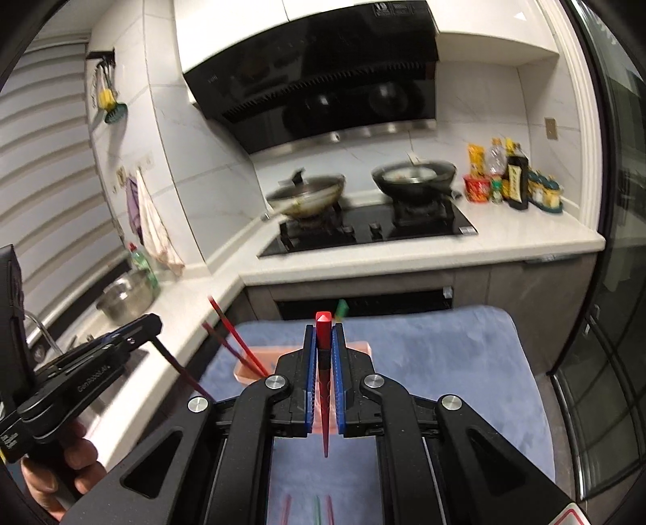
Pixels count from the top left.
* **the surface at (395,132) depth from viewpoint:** 98 centimeters
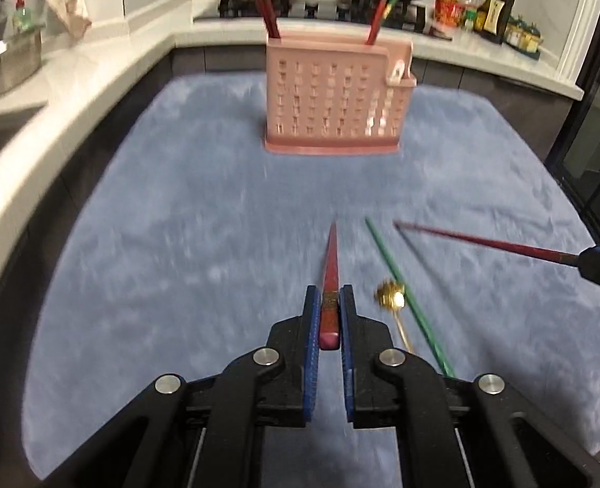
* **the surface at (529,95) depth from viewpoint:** 76 centimeters
